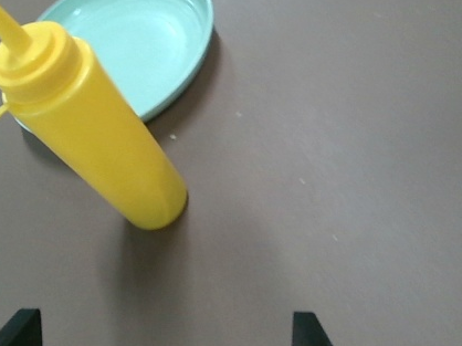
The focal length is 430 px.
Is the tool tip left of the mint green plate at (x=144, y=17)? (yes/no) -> No
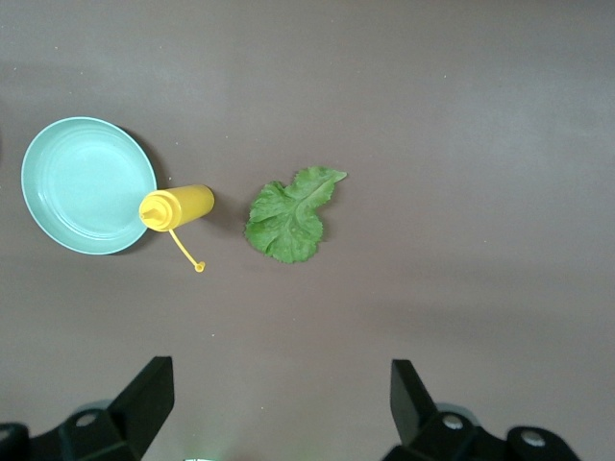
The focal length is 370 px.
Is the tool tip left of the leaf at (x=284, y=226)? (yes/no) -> No
